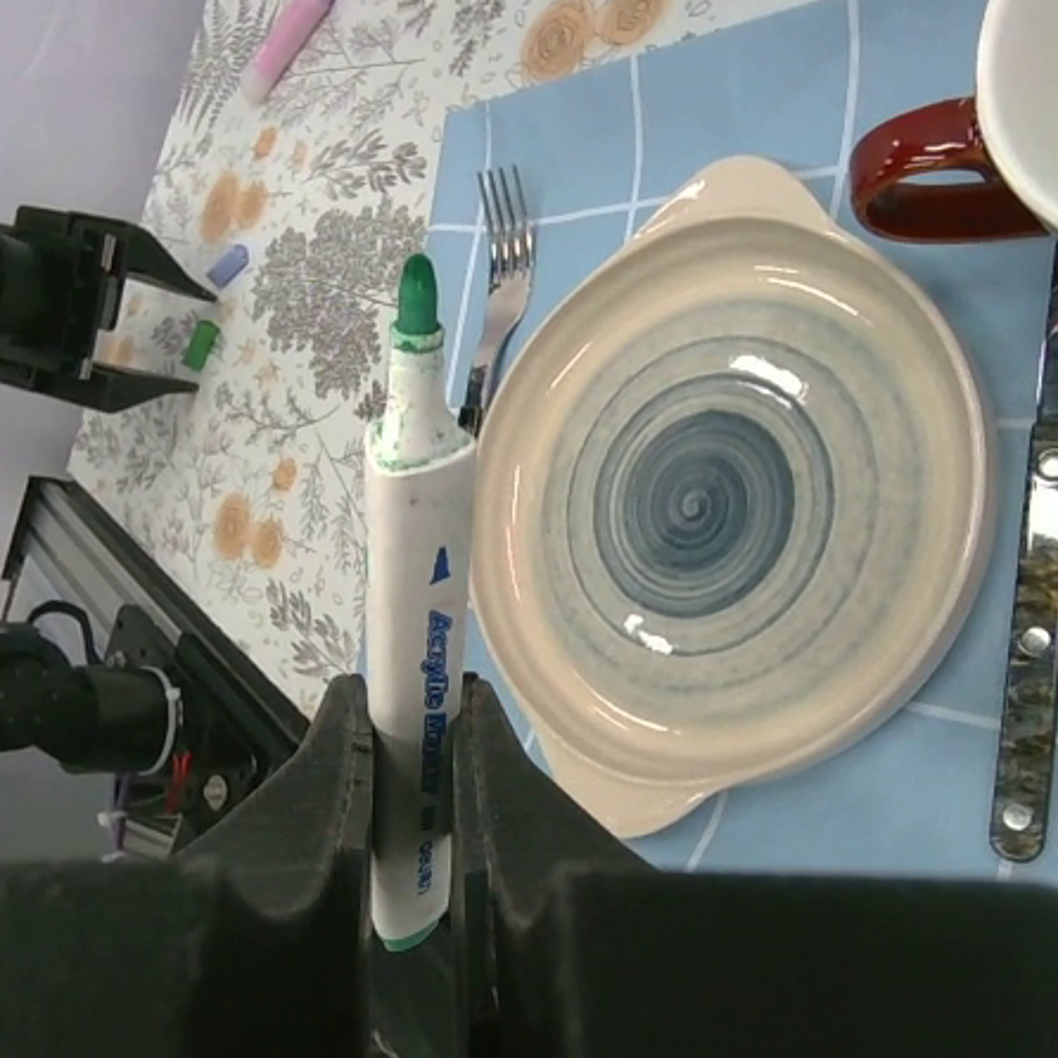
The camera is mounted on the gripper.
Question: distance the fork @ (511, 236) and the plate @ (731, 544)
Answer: In the real scene, the fork @ (511, 236) and the plate @ (731, 544) are separated by 178 millimetres, point to point.

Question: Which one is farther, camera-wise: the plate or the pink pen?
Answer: Comparing how far the plate and the pink pen are from the camera, the farther is the pink pen.

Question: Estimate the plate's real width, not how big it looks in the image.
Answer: The plate is approximately 180 millimetres in width.

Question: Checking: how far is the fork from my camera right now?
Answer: The distance from the camera to the fork comes out to 398 millimetres.

